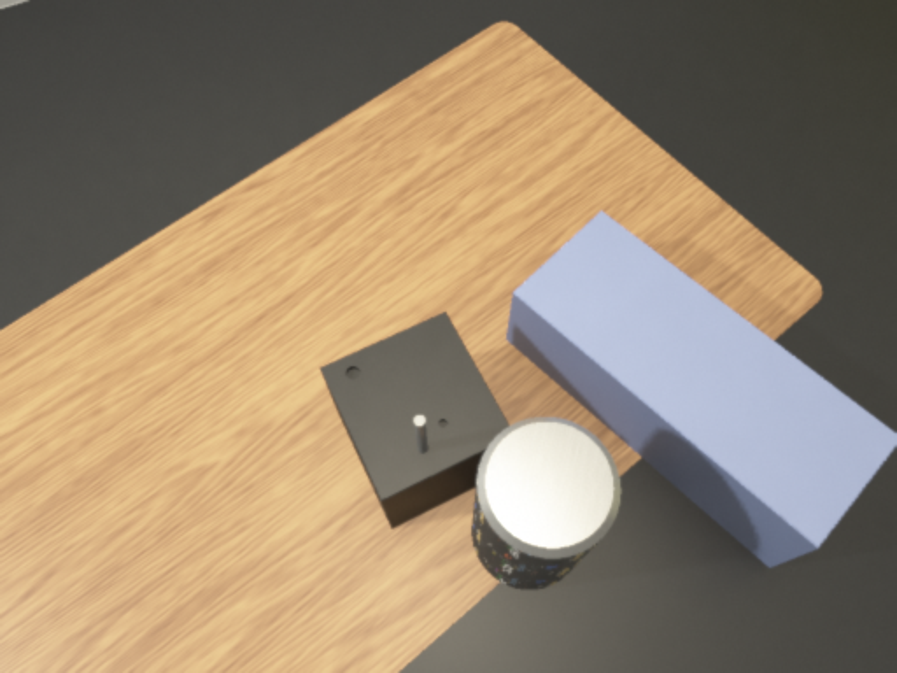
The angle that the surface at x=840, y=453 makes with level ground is 0°.
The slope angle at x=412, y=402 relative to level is 0°.
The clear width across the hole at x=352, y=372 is 8 millimeters.
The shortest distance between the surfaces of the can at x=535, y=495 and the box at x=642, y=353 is 52 millimeters.
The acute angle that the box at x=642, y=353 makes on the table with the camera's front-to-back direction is 45°.
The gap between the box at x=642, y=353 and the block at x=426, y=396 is 42 millimeters.
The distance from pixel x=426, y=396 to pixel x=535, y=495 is 96 millimeters.
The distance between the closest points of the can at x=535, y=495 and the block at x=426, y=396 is 5 millimeters.
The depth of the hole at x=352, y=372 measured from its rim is 4 millimeters.
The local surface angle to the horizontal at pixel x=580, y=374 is 90°.
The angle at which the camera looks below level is 65°.
